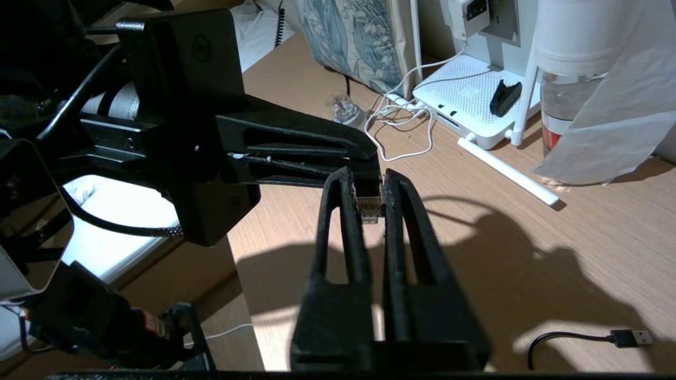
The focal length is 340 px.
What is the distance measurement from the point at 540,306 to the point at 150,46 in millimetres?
401

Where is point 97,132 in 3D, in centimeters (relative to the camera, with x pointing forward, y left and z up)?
(15.1, 10.8, 2.7)

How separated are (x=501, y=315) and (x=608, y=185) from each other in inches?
7.80

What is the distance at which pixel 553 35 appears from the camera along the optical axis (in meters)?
0.275

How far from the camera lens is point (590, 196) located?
390mm

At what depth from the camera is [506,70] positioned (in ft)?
1.712

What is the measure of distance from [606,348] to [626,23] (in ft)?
0.914

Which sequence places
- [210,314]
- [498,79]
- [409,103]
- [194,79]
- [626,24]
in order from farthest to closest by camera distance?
[210,314]
[409,103]
[498,79]
[626,24]
[194,79]

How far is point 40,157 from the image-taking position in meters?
0.152

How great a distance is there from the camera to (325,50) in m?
0.691

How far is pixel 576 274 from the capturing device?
35.3 cm

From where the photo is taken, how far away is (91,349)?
0.472m

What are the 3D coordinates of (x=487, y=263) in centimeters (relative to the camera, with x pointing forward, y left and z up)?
(40.1, -17.7, -8.3)

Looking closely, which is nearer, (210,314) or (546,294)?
(546,294)

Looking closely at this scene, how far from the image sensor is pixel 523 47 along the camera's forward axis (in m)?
0.463

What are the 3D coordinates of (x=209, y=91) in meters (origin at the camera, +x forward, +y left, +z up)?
(0.156, 0.060, 0.047)

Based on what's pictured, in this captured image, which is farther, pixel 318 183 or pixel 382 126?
pixel 382 126

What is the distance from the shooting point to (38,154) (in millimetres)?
150

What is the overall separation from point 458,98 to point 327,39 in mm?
286

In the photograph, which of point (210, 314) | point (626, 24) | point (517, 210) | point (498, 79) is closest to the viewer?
point (626, 24)

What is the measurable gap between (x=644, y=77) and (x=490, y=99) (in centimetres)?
21.5

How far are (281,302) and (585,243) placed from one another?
0.396 metres

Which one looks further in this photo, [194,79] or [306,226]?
[306,226]
